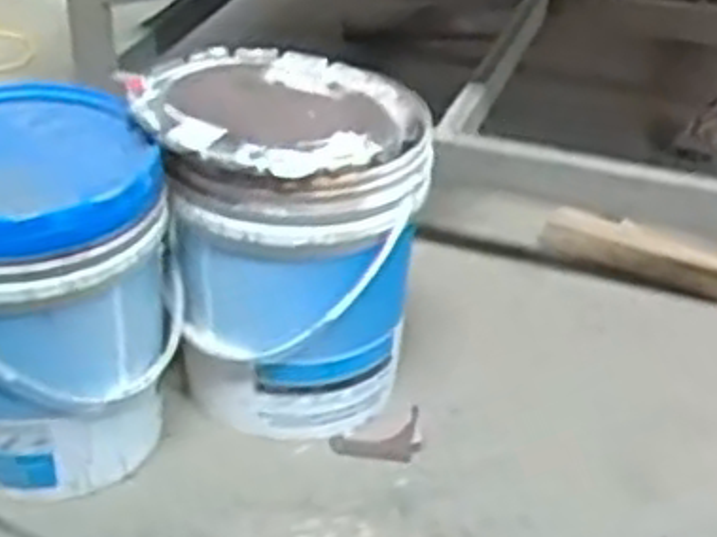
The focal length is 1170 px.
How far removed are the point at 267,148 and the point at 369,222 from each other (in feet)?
0.443

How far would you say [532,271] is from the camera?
1802 mm

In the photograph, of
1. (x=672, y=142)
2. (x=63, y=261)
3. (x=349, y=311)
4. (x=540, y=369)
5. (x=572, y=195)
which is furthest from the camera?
(x=672, y=142)

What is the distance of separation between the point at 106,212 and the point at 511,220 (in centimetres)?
91.4

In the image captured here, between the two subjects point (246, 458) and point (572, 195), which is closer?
point (246, 458)

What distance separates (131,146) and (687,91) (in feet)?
4.274

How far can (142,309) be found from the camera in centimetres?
134.8

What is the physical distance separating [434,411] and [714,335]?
1.596ft

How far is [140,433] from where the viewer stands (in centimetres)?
135.6

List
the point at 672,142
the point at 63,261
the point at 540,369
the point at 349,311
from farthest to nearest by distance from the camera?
the point at 672,142 > the point at 540,369 > the point at 349,311 > the point at 63,261

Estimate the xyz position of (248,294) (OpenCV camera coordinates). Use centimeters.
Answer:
(-12.4, 2.9, 130.7)

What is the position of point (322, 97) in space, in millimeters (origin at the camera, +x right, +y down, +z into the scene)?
(-43, -202, 1376)

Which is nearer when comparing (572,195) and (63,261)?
(63,261)

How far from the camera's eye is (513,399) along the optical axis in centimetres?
152.5

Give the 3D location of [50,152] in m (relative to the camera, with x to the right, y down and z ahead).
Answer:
(-0.337, -0.127, 1.262)

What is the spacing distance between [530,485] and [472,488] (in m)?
0.076

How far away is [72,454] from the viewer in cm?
131.2

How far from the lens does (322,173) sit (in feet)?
3.943

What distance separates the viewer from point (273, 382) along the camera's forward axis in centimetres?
138.0

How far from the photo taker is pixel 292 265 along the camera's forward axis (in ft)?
4.170

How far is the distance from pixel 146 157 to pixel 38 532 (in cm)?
43.7

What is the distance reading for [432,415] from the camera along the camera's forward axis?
1.462 meters

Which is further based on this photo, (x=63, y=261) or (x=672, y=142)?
(x=672, y=142)
